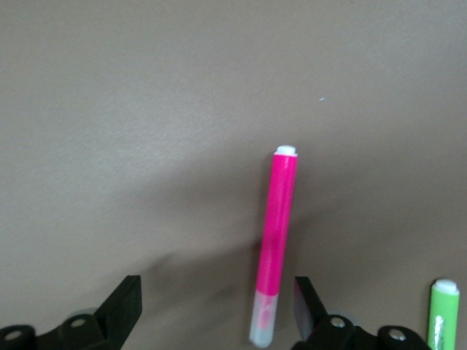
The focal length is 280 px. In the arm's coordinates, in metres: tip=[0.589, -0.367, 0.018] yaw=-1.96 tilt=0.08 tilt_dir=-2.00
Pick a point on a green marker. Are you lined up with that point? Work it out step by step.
Green marker: at (445, 292)
Going straight down, the gripper lands at: (217, 267)
Offset right in the picture ≈ 0.159 m
Offset up in the picture ≈ -0.024 m
Picture right, in the arm's axes = (cos(yaw), sin(yaw)) = (cos(-1.96), sin(-1.96)) = (-0.379, -0.925)
Picture up, in the arm's axes = (-sin(yaw), cos(yaw)) = (0.925, -0.379)
Move = offset right * picture right + offset up * picture up = 0.159 * (-0.379, -0.925) + (-0.024) * (0.925, -0.379) = (-0.082, -0.138) m
Goal = tip + move = (0.589, -0.367) + (-0.082, -0.138) = (0.507, -0.505) m
Length of the move = sqrt((-0.082)^2 + (-0.138)^2) = 0.161 m
Lined up (within 0.02 m)? 0.161 >= 0.02, so no
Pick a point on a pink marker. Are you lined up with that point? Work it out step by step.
Pink marker: at (284, 160)
Going straight down, the gripper lands at: (217, 267)
Offset right in the picture ≈ 0.044 m
Offset up in the picture ≈ 0.071 m
Picture right, in the arm's axes = (cos(yaw), sin(yaw)) = (cos(-1.96), sin(-1.96)) = (-0.379, -0.925)
Picture up, in the arm's axes = (-sin(yaw), cos(yaw)) = (0.925, -0.379)
Move = offset right * picture right + offset up * picture up = 0.044 * (-0.379, -0.925) + 0.071 * (0.925, -0.379) = (0.049, -0.068) m
Goal = tip + move = (0.589, -0.367) + (0.049, -0.068) = (0.638, -0.435) m
Length of the move = sqrt(0.049^2 + (-0.068)^2) = 0.084 m
Lined up (within 0.02 m)? 0.084 >= 0.02, so no
